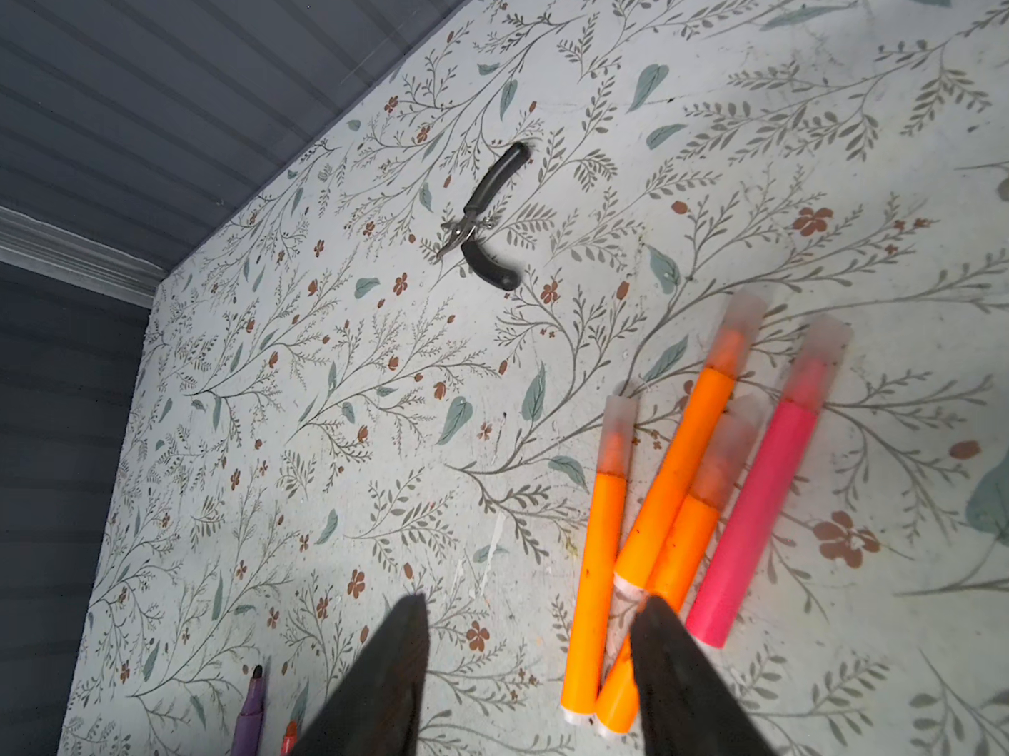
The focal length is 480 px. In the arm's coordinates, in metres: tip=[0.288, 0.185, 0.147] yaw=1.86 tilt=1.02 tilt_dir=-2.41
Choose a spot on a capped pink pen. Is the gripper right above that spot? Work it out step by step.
Capped pink pen: pixel (761, 502)
Going straight down, the gripper lands at: (705, 596)
Gap right in the picture: about 0.026 m
Gap up in the picture: about 0.031 m
Picture right, in the arm's axes = (cos(yaw), sin(yaw)) = (cos(1.86), sin(1.86)) = (-0.285, 0.958)
Picture up, in the arm's axes = (-sin(yaw), cos(yaw)) = (-0.958, -0.285)
Move = gap right * picture right + gap up * picture up = 0.026 * (-0.285, 0.958) + 0.031 * (-0.958, -0.285) = (-0.037, 0.016) m
Target = tip + move = (0.288, 0.185) + (-0.037, 0.016) = (0.251, 0.201) m
Distance to move = sqrt((-0.037)^2 + 0.016^2) = 0.040 m
Lined up (within 0.02 m)? 0.040 >= 0.02, so no
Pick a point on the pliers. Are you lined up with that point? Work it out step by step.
Pliers: pixel (485, 194)
Going straight down, the gripper lands at: (705, 596)
Gap right in the picture: about -0.117 m
Gap up in the picture: about 0.236 m
Picture right, in the arm's axes = (cos(yaw), sin(yaw)) = (cos(1.86), sin(1.86)) = (-0.285, 0.958)
Picture up, in the arm's axes = (-sin(yaw), cos(yaw)) = (-0.958, -0.285)
Move = gap right * picture right + gap up * picture up = -0.117 * (-0.285, 0.958) + 0.236 * (-0.958, -0.285) = (-0.193, -0.179) m
Target = tip + move = (0.288, 0.185) + (-0.193, -0.179) = (0.095, 0.006) m
Distance to move = sqrt((-0.193)^2 + (-0.179)^2) = 0.263 m
Lined up (within 0.02 m)? 0.263 >= 0.02, so no
